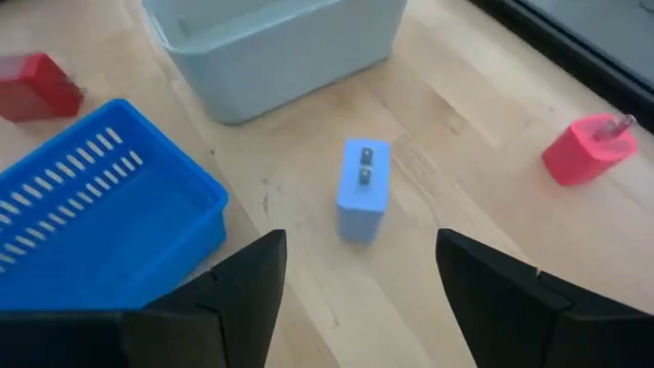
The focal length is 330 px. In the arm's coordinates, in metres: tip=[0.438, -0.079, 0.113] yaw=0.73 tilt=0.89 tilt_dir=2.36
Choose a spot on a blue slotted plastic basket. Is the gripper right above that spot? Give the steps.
Blue slotted plastic basket: at (112, 203)
Where the gripper would land: (357, 304)
Error right in the image ≈ -0.170 m
Error up in the image ≈ 0.066 m
Image right, in the arm's axes = (cos(yaw), sin(yaw)) = (cos(0.73), sin(0.73)) = (0.745, 0.667)
Image up, in the arm's axes = (-sin(yaw), cos(yaw)) = (-0.667, 0.745)
Move = error right * image right + error up * image up = -0.170 * (0.745, 0.667) + 0.066 * (-0.667, 0.745) = (-0.171, -0.064) m
Target = tip + move = (0.438, -0.079) + (-0.171, -0.064) = (0.267, -0.143) m
Distance to move = sqrt((-0.171)^2 + (-0.064)^2) = 0.183 m
Lined up (within 0.02 m)? 0.183 >= 0.02, so no
